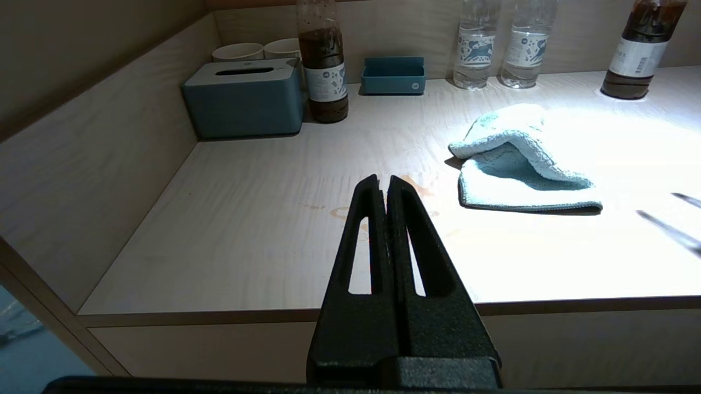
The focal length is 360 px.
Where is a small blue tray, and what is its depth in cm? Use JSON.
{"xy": [392, 75], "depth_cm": 67.5}
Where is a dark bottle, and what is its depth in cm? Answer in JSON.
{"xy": [326, 65], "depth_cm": 52.5}
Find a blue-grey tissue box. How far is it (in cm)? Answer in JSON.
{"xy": [244, 99], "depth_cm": 51.8}
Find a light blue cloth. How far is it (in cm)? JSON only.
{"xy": [519, 164], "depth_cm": 42.1}
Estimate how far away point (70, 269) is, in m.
0.318
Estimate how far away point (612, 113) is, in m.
0.566
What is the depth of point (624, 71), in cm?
57.6
